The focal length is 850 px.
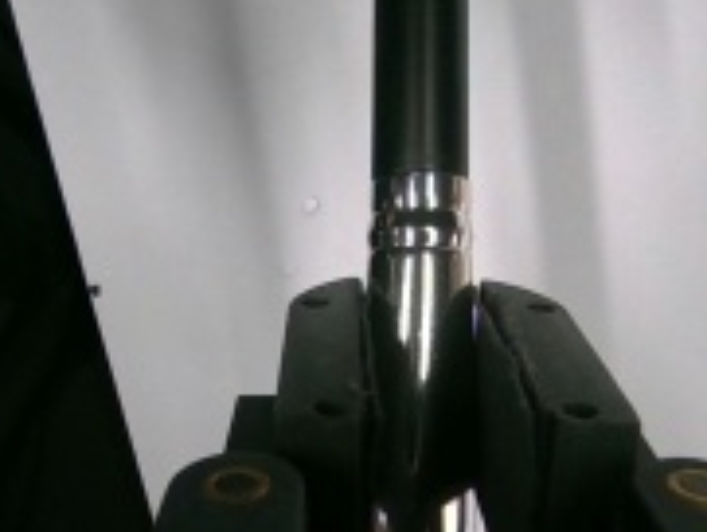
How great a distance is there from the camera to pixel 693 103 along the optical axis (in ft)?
0.580

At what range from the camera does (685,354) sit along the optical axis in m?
0.183

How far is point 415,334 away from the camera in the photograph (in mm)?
86

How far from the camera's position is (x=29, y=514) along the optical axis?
310mm

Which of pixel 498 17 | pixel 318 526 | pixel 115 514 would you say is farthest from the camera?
pixel 115 514

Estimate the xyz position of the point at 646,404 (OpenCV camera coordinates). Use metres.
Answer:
(0.064, 0.031, 0.185)

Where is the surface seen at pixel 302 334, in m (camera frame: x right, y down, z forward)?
(-0.005, 0.007, 0.089)

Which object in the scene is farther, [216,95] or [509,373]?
[216,95]

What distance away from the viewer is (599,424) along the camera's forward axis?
0.232 ft

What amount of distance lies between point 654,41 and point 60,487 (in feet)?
0.826

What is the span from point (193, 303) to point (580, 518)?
5.37 inches

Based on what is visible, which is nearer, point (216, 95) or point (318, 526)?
point (318, 526)

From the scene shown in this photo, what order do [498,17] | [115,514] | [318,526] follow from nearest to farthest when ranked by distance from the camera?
[318,526] < [498,17] < [115,514]

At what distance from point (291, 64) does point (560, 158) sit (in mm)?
61

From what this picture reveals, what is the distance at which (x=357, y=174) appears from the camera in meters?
0.186

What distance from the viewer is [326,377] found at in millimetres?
80

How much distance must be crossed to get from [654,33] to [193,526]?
15.0 centimetres

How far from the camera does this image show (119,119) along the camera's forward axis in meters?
0.193

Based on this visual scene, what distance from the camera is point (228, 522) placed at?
6.4 centimetres

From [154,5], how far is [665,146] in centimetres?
11.3

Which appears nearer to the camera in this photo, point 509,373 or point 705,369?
point 509,373

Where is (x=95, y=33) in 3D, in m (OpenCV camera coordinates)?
(-0.057, -0.051, 0.191)
